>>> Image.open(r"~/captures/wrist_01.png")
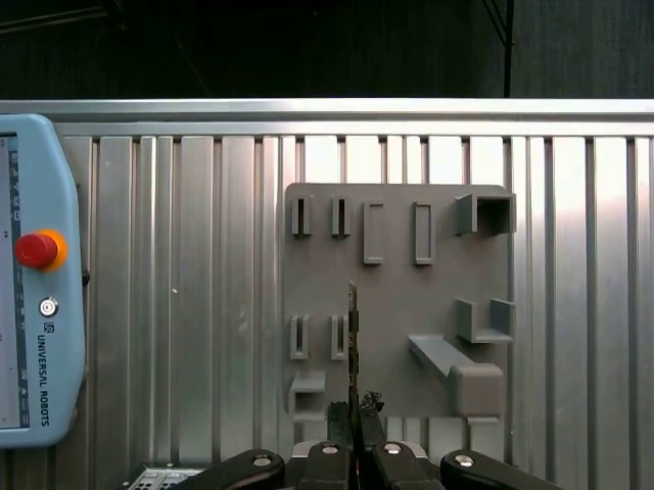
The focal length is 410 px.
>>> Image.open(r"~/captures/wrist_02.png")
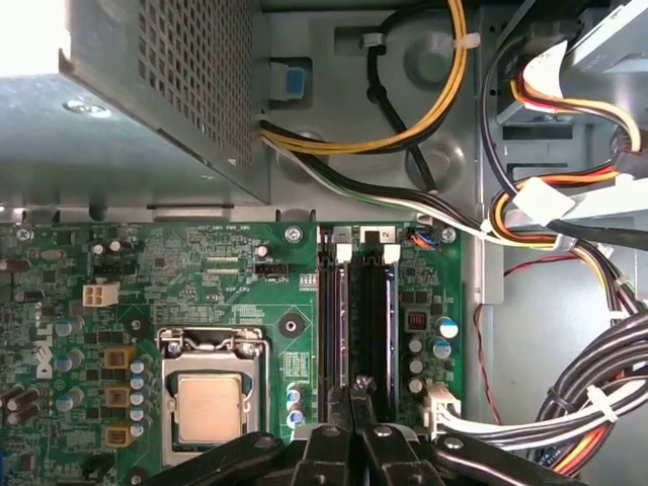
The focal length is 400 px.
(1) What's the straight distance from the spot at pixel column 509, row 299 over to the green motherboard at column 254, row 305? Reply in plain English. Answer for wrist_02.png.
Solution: I get 5.0 inches.
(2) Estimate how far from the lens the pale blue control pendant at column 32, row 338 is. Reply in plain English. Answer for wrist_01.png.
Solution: That's 13.7 inches.
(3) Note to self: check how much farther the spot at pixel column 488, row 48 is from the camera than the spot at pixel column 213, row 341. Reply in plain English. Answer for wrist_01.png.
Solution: About 31.5 inches.
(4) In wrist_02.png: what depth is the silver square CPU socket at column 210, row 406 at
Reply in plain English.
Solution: Close to 7.3 inches.
